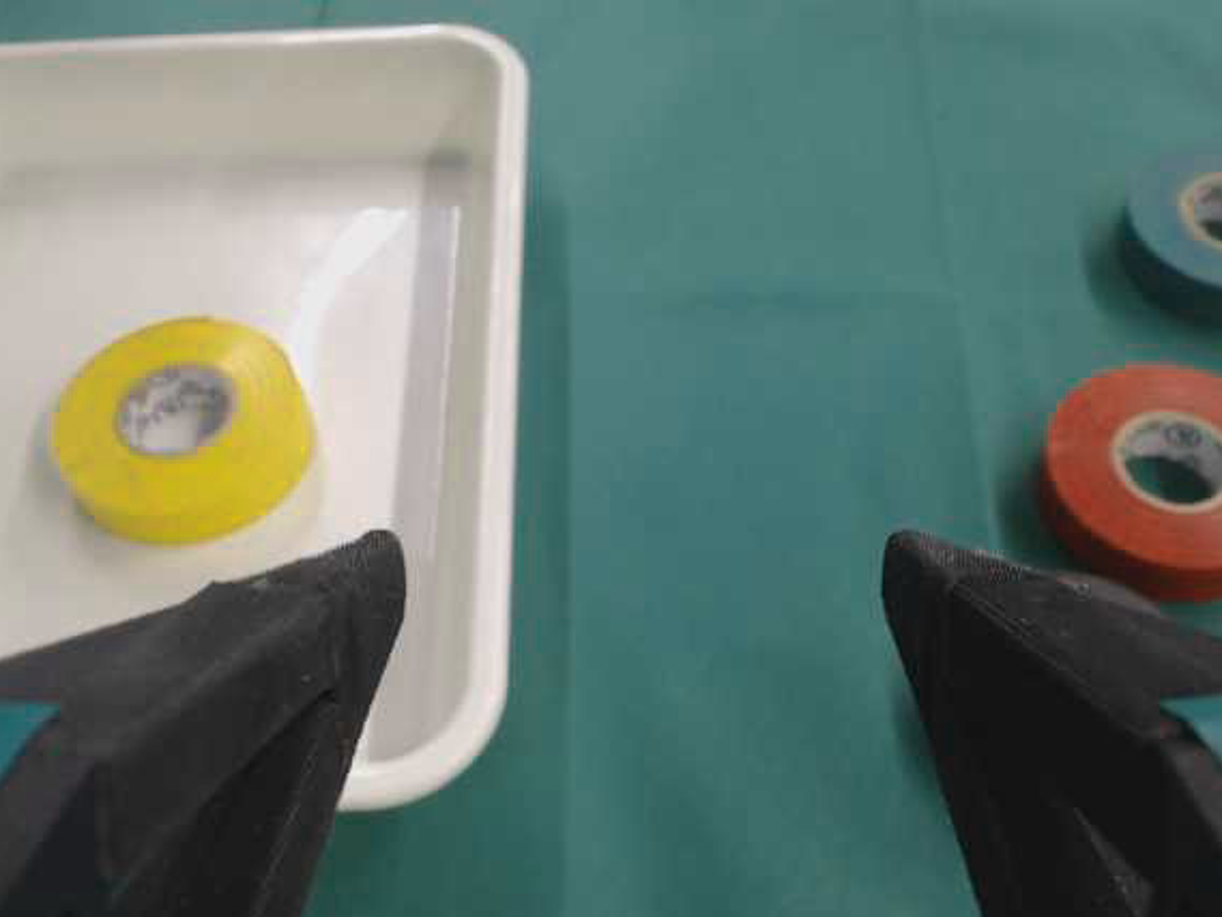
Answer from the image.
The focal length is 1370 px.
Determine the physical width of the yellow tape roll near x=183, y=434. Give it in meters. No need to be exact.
0.07 meters
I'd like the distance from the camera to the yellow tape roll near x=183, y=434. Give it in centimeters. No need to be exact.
42 centimeters
